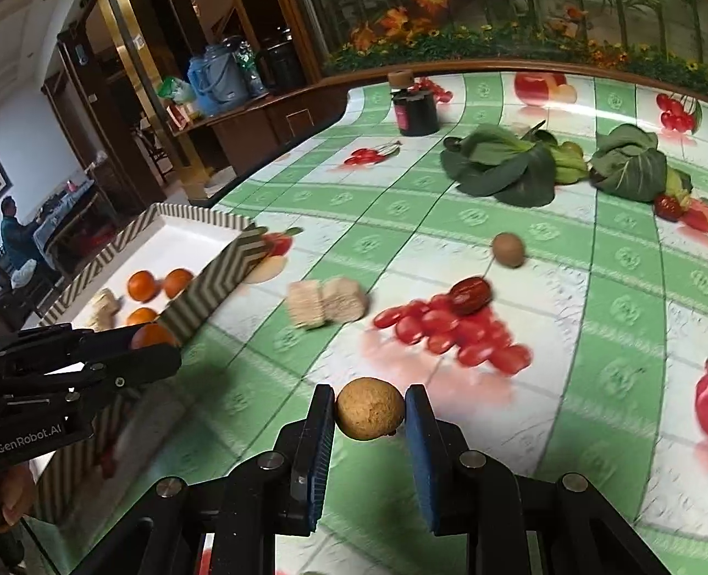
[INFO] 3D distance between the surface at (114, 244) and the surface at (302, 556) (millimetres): 406
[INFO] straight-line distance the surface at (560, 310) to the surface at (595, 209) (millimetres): 125
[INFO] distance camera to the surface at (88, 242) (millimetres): 2996
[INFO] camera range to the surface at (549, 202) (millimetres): 245
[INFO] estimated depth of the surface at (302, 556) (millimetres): 115
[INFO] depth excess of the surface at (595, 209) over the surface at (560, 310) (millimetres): 54
